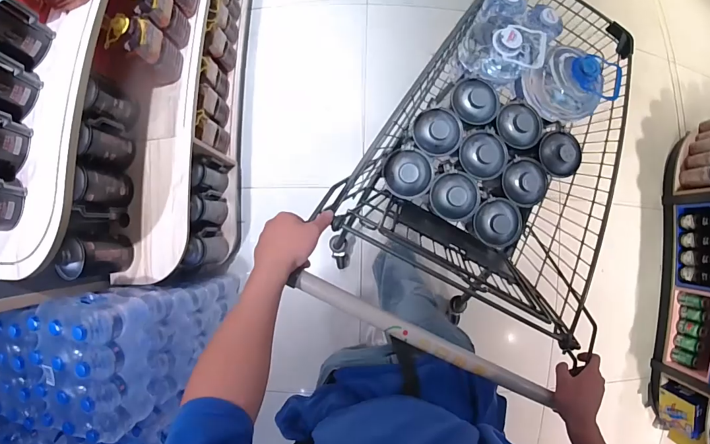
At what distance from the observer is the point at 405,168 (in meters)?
0.816

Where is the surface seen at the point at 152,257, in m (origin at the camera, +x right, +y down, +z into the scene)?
(-0.540, 0.081, 0.983)

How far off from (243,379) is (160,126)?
86.1 centimetres

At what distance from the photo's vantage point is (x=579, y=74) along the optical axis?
0.689 metres

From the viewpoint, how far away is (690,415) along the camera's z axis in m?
1.092

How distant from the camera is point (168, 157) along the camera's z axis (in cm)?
99.6

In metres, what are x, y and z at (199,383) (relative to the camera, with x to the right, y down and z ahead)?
(-0.159, 0.159, 0.367)

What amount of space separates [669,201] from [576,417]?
57.33 inches

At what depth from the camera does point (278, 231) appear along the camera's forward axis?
0.529m

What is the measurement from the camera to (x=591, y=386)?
507 mm

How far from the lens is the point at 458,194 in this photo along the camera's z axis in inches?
31.09

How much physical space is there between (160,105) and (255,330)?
2.804ft

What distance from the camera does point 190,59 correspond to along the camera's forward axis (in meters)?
1.005

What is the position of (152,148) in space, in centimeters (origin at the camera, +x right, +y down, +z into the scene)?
(-54.8, -21.2, 99.6)

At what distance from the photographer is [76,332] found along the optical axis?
1.948 feet

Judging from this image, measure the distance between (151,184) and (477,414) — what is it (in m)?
0.948
